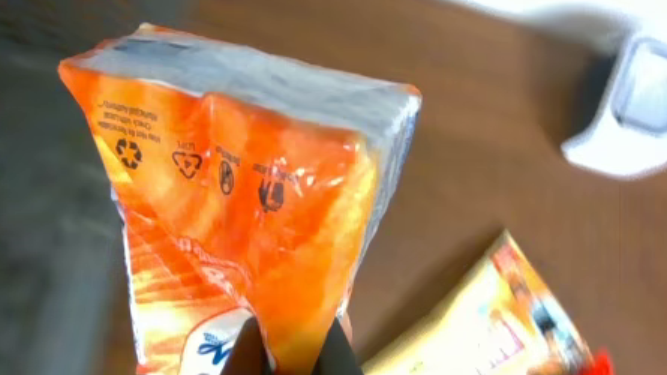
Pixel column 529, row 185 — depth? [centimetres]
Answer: 53.9 cm
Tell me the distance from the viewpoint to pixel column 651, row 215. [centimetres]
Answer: 57.6 cm
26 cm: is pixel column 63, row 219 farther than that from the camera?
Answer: yes
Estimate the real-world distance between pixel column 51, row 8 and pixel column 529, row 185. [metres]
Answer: 0.499 m
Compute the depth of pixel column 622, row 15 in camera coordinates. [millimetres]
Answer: 538 mm
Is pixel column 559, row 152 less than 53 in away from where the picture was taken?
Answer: yes
